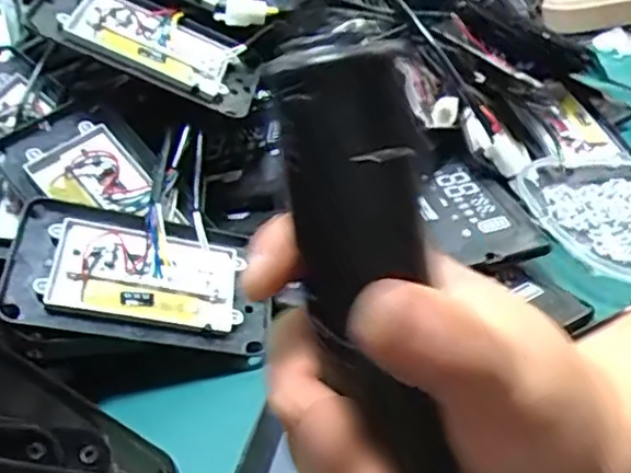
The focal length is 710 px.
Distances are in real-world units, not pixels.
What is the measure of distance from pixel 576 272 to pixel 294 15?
0.288 metres

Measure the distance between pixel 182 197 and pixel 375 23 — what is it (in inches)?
8.46

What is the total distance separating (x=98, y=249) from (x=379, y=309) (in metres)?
0.312

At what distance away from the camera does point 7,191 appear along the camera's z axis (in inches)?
18.14

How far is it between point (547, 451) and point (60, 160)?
380 mm

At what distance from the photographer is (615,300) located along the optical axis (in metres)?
0.443

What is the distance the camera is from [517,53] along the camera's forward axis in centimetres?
71.6

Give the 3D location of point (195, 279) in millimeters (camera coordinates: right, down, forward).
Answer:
(-76, 27, 448)

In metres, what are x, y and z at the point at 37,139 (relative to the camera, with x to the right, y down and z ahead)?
(-0.183, -0.064, 0.471)

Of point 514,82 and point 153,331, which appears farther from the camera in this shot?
point 514,82

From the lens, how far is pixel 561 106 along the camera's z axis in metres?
0.635

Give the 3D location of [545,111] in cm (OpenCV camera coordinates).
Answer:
(20.4, -11.2, 62.4)

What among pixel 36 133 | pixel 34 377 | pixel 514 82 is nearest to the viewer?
pixel 34 377

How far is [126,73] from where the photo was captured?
49.8cm

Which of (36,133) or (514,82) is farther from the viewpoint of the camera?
(514,82)

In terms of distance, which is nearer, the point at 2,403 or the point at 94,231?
the point at 2,403

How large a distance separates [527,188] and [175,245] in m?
0.266

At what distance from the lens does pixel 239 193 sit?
52.3cm

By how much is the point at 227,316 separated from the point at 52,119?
183mm

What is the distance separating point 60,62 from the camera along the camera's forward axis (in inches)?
21.64

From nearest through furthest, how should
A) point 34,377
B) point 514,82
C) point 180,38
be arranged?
point 34,377
point 180,38
point 514,82

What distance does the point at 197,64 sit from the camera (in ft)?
1.710

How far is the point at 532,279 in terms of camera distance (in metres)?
0.453
